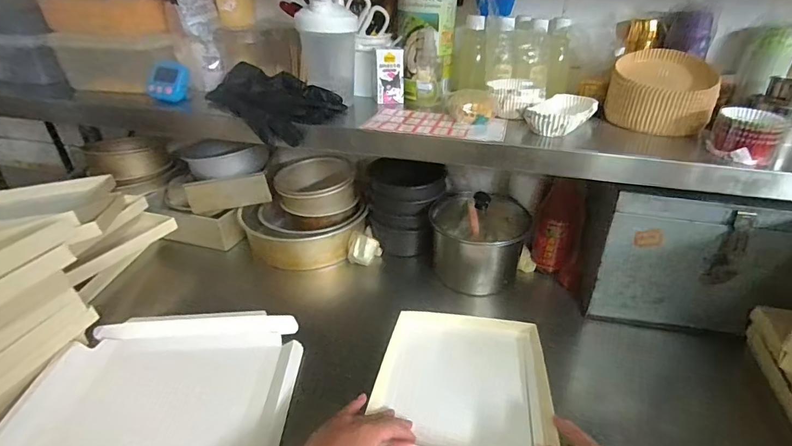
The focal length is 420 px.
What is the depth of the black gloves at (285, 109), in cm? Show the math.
Endpoints: (226, 73), (335, 119)
Real size ≈ 19.0 cm
Size in pixels = √((335 − 226)² + (119 − 73)²) = 118 px
Depth = focal length × real size ÷ size in pixels = 420 × 19.0 ÷ 118 = 67.6 cm
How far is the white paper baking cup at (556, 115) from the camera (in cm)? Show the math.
Endpoints: (530, 129), (595, 99)
Real size ≈ 11.0 cm
Size in pixels = √((595 − 530)² + (129 − 99)²) = 72 px
Depth = focal length × real size ÷ size in pixels = 420 × 11.0 ÷ 72 = 64.2 cm
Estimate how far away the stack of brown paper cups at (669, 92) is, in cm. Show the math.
Endpoints: (606, 92), (719, 92)
Real size ≈ 17.3 cm
Size in pixels = 719 − 606 = 113 px
Depth = focal length × real size ÷ size in pixels = 420 × 17.3 ÷ 113 = 64.3 cm
